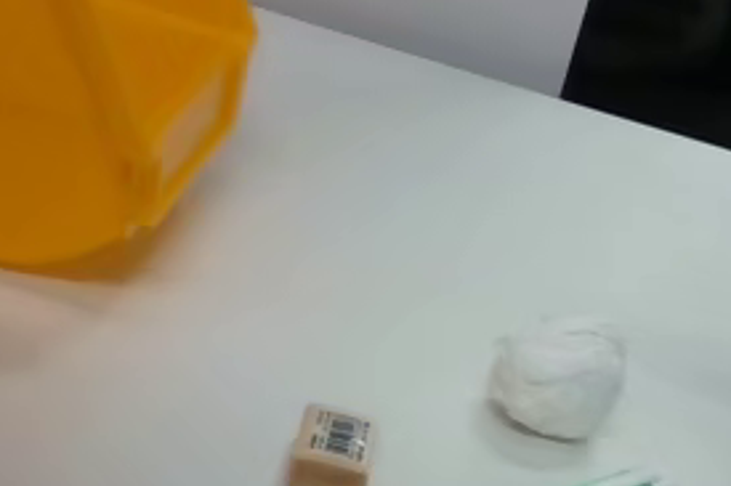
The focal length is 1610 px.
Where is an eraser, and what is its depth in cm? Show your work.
Location: (330, 450)
Edge pixels: (293, 445), (368, 464)
Apparent span = √((368 − 293)² + (464 − 445)²) = 77 px
Real span ≈ 2.2 cm
Depth = focal length × real span ÷ apparent span = 1610 × 2.2 ÷ 77 = 46.0 cm
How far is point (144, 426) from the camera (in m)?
0.468
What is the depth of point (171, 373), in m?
0.497
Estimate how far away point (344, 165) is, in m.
0.675
